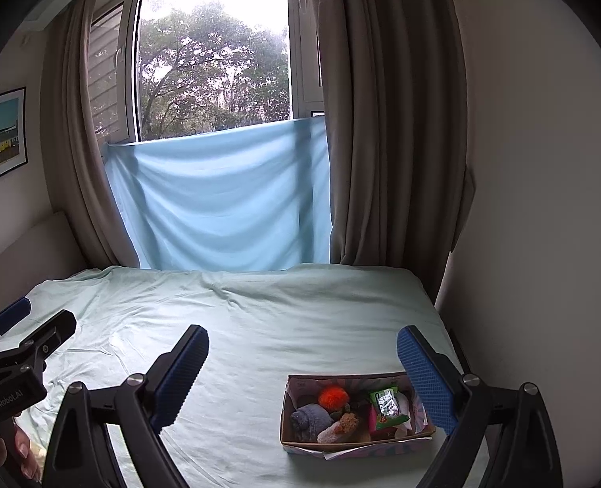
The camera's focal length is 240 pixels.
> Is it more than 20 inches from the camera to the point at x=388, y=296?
Yes
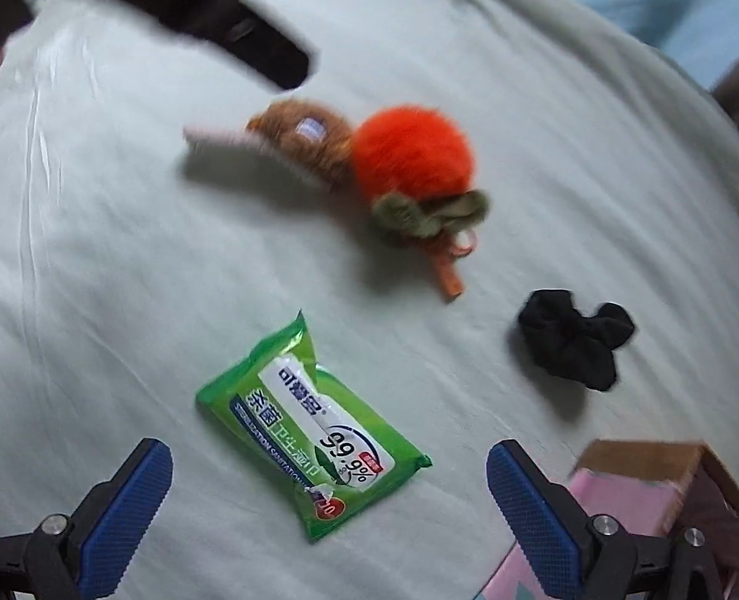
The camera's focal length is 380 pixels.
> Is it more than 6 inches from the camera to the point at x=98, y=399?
Yes
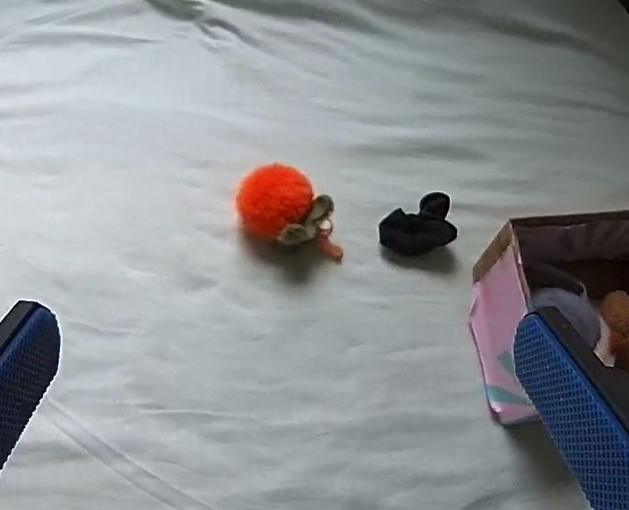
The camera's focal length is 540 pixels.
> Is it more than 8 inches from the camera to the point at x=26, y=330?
No
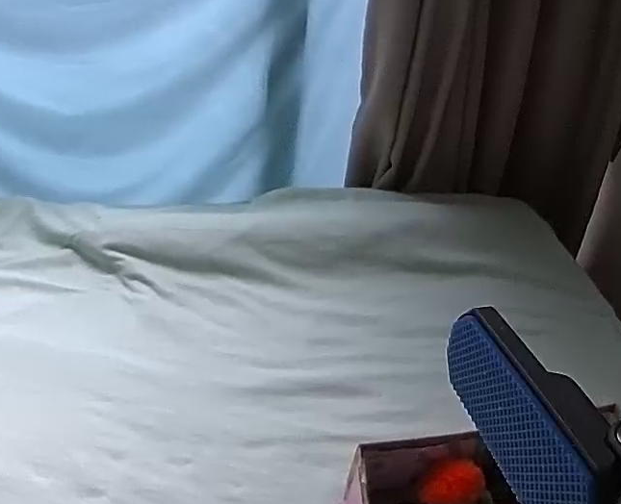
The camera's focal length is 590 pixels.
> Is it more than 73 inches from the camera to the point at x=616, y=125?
No
